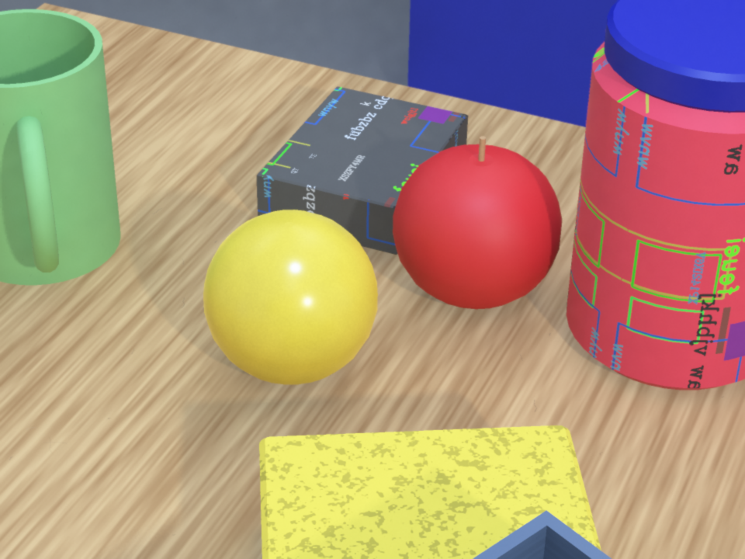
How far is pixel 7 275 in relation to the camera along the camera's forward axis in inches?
26.16

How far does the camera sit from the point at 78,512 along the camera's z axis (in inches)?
21.93

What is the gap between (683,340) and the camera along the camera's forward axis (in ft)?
1.95

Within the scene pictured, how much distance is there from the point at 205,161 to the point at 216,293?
17.6cm

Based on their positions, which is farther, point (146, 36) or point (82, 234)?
point (146, 36)

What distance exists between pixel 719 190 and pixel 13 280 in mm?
296

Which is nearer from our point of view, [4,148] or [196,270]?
[4,148]

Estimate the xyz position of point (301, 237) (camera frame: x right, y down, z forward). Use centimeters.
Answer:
(-2.6, -1.5, 58.1)

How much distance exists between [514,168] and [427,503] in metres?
0.17

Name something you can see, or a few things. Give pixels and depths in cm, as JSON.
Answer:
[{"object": "mug", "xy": [58, 140], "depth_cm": 63.1}, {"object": "ball", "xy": [290, 296], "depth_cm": 57.2}]

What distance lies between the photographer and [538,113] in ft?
7.82

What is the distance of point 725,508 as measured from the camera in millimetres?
563

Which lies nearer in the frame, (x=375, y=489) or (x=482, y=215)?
(x=375, y=489)

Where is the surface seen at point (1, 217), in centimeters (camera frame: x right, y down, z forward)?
(-15.2, -2.6, 64.7)

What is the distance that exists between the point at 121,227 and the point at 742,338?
27.5 cm

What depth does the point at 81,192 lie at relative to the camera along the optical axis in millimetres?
651

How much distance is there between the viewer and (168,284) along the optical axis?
2.191 ft

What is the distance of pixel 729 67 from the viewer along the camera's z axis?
1.766 ft
